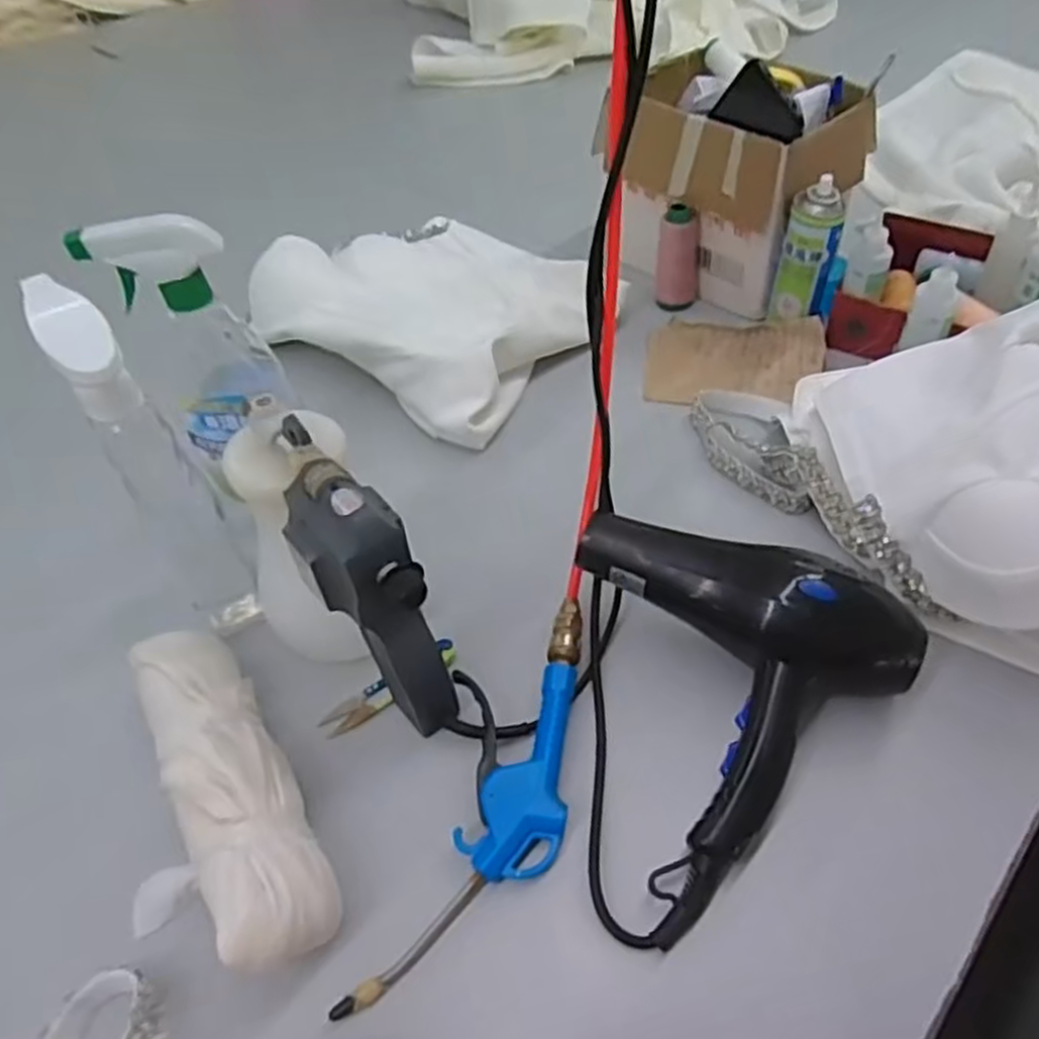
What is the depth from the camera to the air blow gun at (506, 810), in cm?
49.7
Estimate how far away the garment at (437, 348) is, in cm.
82.2
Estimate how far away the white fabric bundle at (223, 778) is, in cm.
48.4
